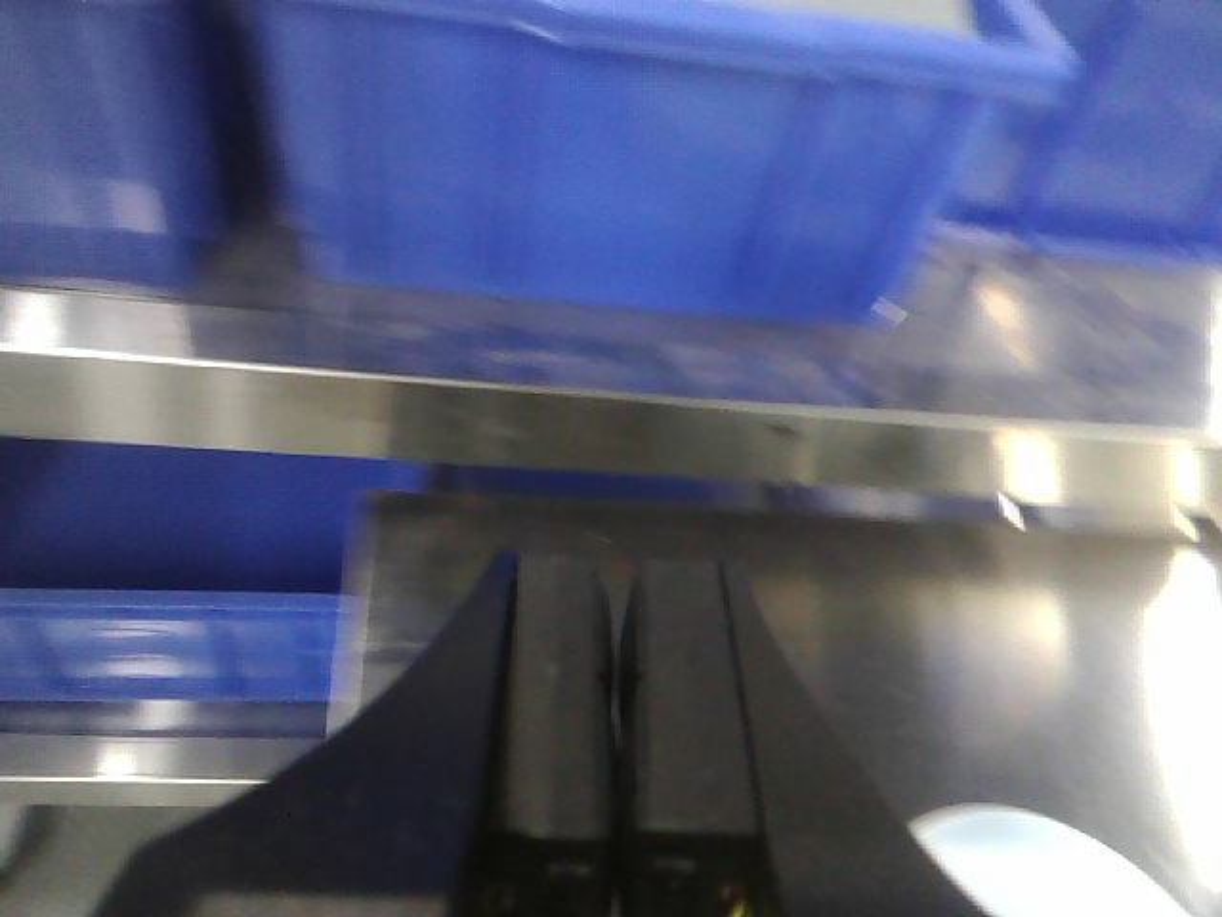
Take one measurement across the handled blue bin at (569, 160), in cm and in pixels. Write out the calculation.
True size ≈ 30.4 cm
Endpoints: (281, 160), (961, 160)
Apparent size = 961 - 281 = 680 px
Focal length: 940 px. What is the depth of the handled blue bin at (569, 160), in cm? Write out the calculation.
Distance = focal length × true size / apparent size = 940 × 30.4 / 680 = 42.0 cm
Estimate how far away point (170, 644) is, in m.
0.761
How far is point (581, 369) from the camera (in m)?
0.448
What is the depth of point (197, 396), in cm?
42.1
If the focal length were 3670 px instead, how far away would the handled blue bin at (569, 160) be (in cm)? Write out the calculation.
Distance = focal length × true size / apparent size = 3670 × 30.4 / 680 = 164.1 cm
